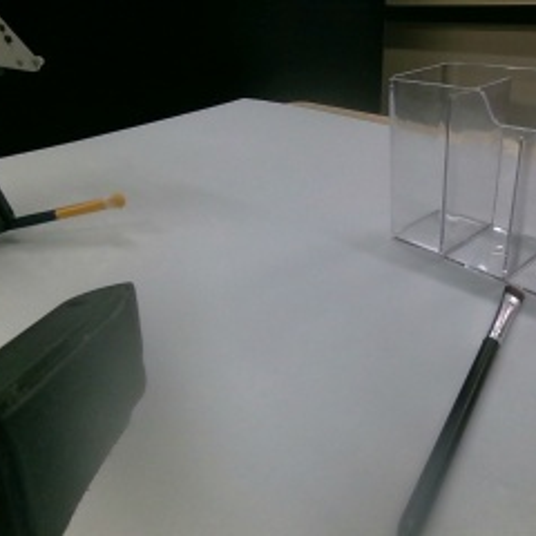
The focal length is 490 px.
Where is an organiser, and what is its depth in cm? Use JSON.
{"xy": [525, 144], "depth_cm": 22.2}
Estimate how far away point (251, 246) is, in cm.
32.0
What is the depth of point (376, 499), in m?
0.160
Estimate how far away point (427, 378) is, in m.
0.206
